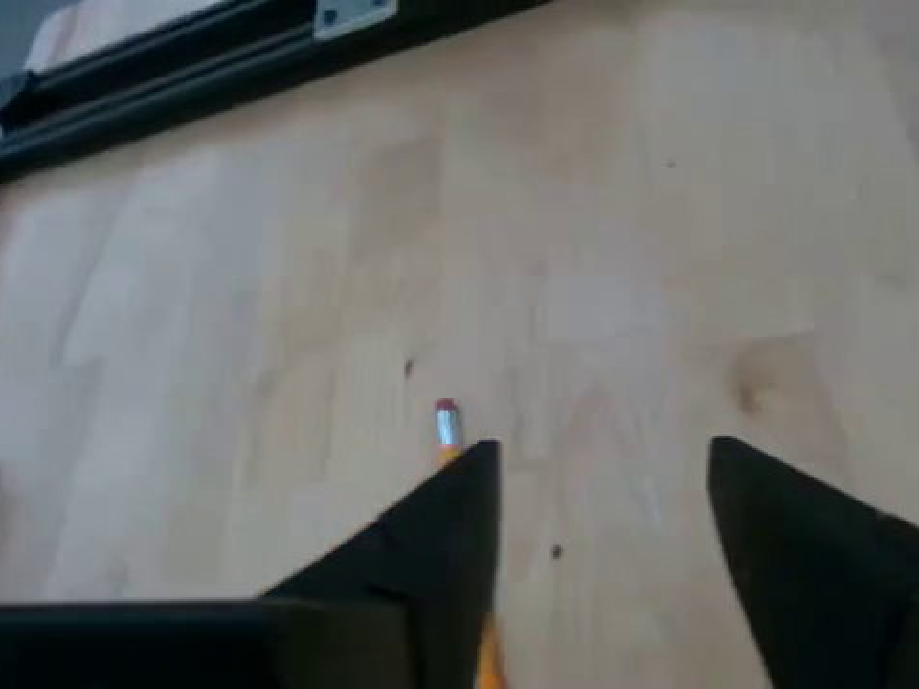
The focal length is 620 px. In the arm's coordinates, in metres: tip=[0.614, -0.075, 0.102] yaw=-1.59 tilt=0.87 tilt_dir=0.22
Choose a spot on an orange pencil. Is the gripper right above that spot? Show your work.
Orange pencil: pixel (447, 418)
Spot straight below the gripper: (660, 548)
Gap right in the picture: about -0.072 m
Gap up in the picture: about 0.049 m
Picture right, in the arm's axes = (cos(yaw), sin(yaw)) = (cos(-1.59), sin(-1.59)) = (-0.019, -1.000)
Picture up, in the arm's axes = (-sin(yaw), cos(yaw)) = (1.000, -0.019)
Move = gap right * picture right + gap up * picture up = -0.072 * (-0.019, -1.000) + 0.049 * (1.000, -0.019) = (0.050, 0.071) m
Target = tip + move = (0.614, -0.075) + (0.050, 0.071) = (0.664, -0.004) m
Distance to move = sqrt(0.050^2 + 0.071^2) = 0.087 m
Lined up (within 0.02 m)? 0.087 >= 0.02, so no
